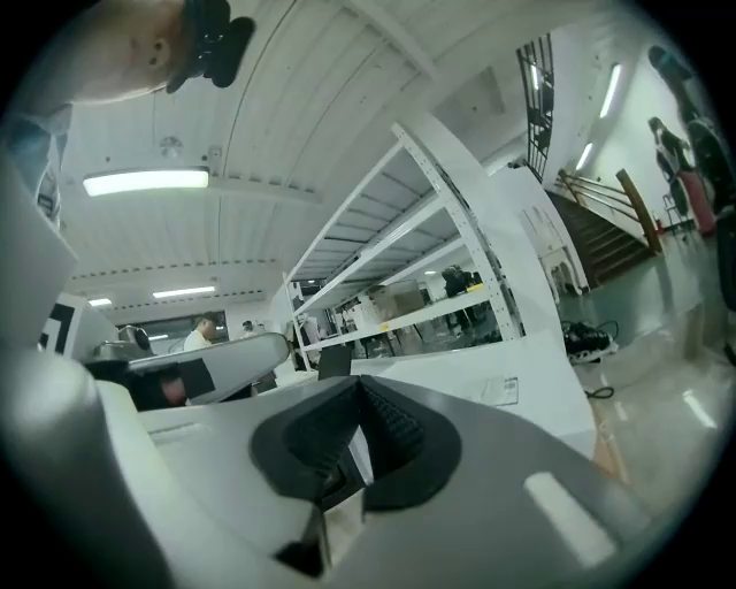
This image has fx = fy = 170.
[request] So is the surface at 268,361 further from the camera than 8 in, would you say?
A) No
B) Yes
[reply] A)
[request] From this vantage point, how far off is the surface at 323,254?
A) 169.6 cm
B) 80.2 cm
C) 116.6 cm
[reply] A)
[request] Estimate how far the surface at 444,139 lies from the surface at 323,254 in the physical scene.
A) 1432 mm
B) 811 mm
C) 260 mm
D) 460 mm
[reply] A)
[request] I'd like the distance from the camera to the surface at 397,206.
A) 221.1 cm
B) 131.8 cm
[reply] B)
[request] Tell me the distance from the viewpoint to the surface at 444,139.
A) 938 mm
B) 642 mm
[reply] A)
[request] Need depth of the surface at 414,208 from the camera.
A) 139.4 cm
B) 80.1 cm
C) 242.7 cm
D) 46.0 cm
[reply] A)
